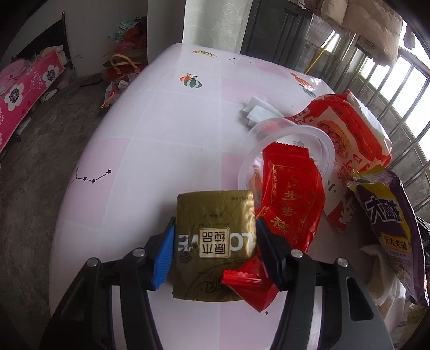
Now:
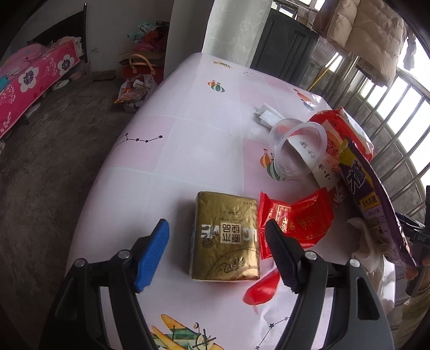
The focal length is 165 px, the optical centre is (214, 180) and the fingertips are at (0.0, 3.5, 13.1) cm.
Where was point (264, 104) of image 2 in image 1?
[253, 97]
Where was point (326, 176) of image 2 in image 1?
[330, 188]
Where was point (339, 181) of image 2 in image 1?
[348, 193]
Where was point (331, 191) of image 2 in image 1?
[337, 209]
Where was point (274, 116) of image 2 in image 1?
[266, 112]
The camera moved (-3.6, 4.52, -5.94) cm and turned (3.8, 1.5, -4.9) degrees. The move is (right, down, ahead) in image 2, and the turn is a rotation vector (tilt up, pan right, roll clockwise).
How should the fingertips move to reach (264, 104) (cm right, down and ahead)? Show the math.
In image 1: (253, 97)
Lens distortion: too large to triangulate
Estimated depth ~ 28.6 cm
Right of the camera ~ 9.6 cm
Down from the camera ~ -14.8 cm
From the fingertips = (right, down, depth) - fingertips = (9.6, -14.8, 28.6) - (0.0, 3.5, 13.1) = (9.6, -18.3, 15.5) cm
Between the fingers? no
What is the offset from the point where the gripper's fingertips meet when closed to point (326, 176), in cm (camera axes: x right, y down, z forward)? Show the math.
In image 1: (330, 188)
Lens distortion: too large to triangulate
Estimated depth ~ 22.3 cm
Right of the camera ~ 18.1 cm
Down from the camera ~ -0.7 cm
From the fingertips = (right, down, depth) - fingertips = (18.1, -0.7, 22.3) - (0.0, 3.5, 13.1) = (18.1, -4.2, 9.2) cm
Between the fingers? no
